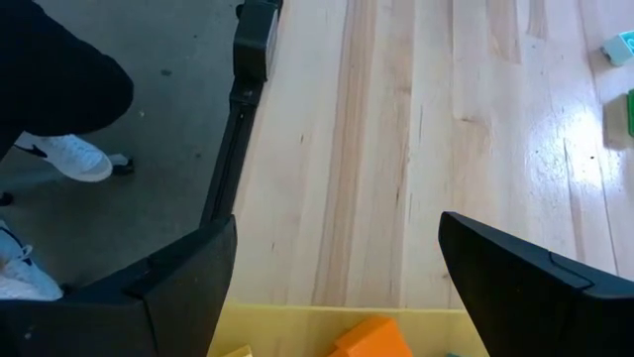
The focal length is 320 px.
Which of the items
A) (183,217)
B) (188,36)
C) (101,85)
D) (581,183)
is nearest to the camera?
(581,183)

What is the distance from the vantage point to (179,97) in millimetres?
1111

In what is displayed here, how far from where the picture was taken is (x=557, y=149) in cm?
33.6

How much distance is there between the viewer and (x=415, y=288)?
25.8 cm

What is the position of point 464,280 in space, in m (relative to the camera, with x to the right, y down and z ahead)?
(0.043, 0.030, 0.093)

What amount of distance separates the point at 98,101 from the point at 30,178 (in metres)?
0.65

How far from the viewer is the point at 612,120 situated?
36.7 cm

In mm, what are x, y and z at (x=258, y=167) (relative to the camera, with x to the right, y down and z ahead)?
(-46, -8, 260)

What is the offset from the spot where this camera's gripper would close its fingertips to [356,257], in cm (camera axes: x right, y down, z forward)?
(2.1, 4.5, 14.6)

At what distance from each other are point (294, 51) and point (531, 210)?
272 mm

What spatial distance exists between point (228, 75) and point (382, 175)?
1.04 meters

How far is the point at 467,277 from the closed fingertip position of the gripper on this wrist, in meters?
0.04

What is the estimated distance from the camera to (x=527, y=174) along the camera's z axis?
31.7cm

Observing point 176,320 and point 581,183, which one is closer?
point 176,320

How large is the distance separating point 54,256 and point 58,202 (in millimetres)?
155

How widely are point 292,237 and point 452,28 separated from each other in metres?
0.29

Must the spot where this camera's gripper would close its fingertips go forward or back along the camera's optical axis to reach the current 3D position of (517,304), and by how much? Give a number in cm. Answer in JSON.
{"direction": "back", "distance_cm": 3.7}

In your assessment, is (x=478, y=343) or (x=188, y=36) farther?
(x=188, y=36)

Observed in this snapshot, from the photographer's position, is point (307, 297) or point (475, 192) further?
point (475, 192)

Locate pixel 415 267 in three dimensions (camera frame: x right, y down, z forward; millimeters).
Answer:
(82, 74, 263)

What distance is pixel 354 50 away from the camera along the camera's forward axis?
316mm

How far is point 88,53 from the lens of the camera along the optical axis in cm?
51.8

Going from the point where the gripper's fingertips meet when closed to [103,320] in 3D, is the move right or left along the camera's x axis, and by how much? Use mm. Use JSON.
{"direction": "left", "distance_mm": 42}

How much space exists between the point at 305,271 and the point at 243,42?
17.4 cm

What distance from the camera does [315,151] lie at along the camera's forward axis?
0.28 m

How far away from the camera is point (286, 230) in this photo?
250 millimetres

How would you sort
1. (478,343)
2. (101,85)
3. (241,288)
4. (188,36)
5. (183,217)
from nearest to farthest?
1. (241,288)
2. (478,343)
3. (101,85)
4. (183,217)
5. (188,36)
